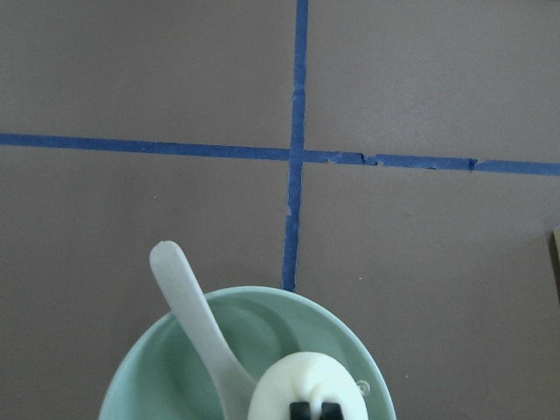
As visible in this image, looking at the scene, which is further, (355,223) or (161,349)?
(355,223)

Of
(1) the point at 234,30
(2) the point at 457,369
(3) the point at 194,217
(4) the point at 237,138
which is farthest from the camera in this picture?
(1) the point at 234,30

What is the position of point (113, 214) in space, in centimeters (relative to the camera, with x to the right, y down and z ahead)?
(-11.6, 0.4, 28.0)

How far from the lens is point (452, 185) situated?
0.942 feet

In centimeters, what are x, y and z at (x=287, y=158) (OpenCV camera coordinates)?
(0.5, -3.6, 29.5)

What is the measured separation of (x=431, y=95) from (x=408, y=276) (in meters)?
0.146

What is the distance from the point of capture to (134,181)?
0.946 ft

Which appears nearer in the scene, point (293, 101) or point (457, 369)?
point (457, 369)

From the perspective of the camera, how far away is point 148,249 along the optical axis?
0.888ft

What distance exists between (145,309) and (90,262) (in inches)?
1.97

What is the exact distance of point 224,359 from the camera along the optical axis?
21.4 cm

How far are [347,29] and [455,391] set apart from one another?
0.922 feet

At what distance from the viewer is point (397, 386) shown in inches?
9.46

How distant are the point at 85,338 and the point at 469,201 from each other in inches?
10.59

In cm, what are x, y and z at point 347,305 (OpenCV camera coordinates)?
(4.2, 6.2, 25.7)

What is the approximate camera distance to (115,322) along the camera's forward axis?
0.835 ft

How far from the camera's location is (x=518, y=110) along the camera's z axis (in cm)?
30.9

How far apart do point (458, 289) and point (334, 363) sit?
0.128 metres

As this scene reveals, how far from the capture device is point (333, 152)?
297 millimetres

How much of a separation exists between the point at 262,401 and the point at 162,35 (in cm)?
29.6

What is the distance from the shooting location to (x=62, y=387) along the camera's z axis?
0.791ft

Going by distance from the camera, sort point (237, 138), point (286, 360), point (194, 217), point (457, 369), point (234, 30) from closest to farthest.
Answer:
point (286, 360)
point (457, 369)
point (194, 217)
point (237, 138)
point (234, 30)

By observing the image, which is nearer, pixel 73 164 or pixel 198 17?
pixel 73 164
